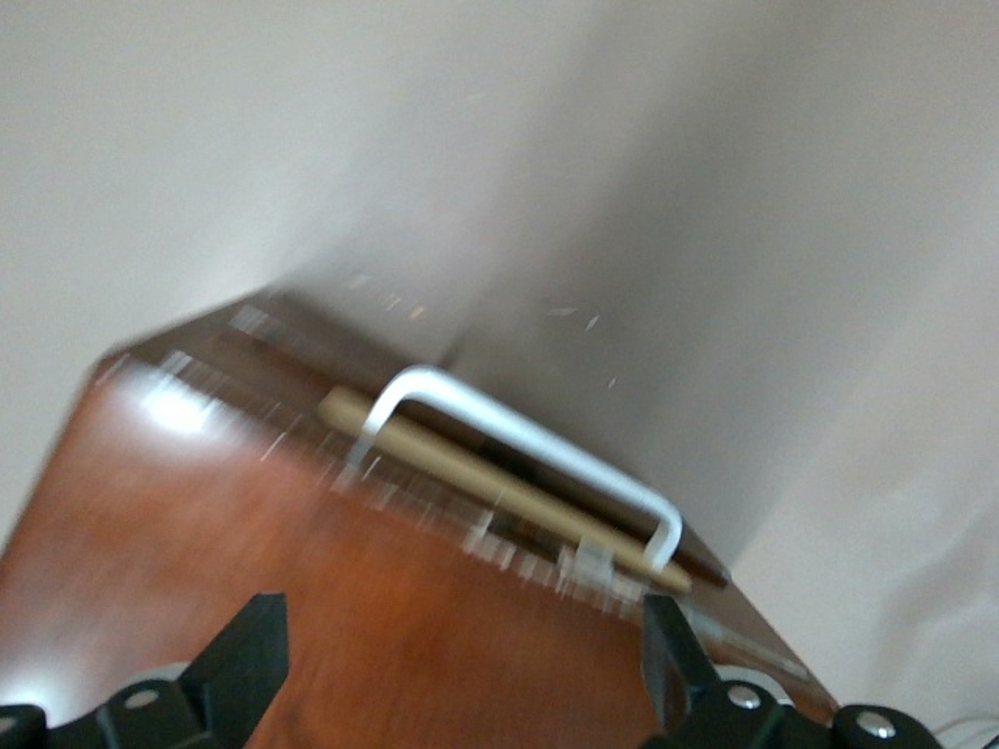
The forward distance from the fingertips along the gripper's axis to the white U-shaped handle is 4.5 in.
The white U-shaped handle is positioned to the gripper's left.
